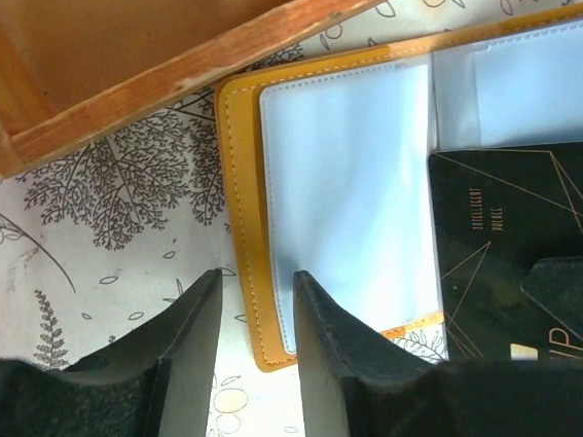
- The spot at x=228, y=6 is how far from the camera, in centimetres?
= 12.8
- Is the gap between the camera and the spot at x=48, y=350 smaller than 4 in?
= no
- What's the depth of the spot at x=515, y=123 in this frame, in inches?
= 5.4
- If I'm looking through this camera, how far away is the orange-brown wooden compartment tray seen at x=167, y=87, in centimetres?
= 8.7
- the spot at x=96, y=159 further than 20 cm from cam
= no
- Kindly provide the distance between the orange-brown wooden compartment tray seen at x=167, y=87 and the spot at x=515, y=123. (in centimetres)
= 10.5
